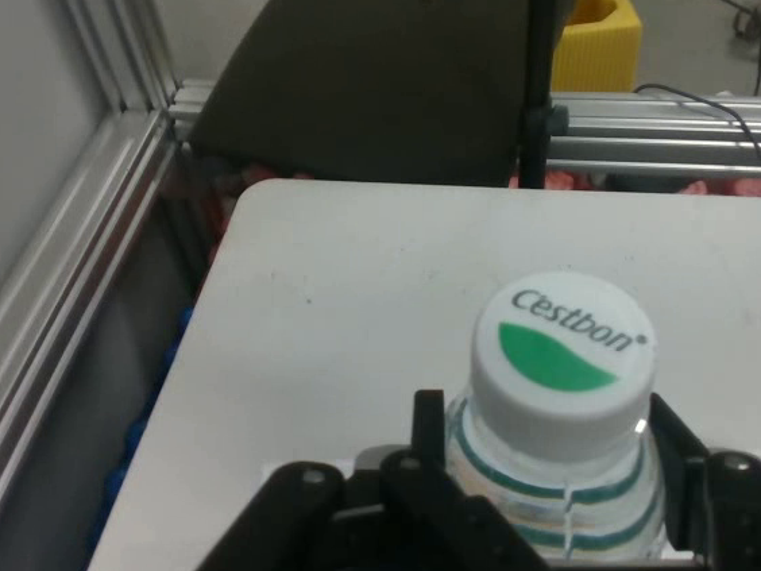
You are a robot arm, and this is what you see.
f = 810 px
**Does the white-and-green cap fit in 0.02m of space side to side?**
No

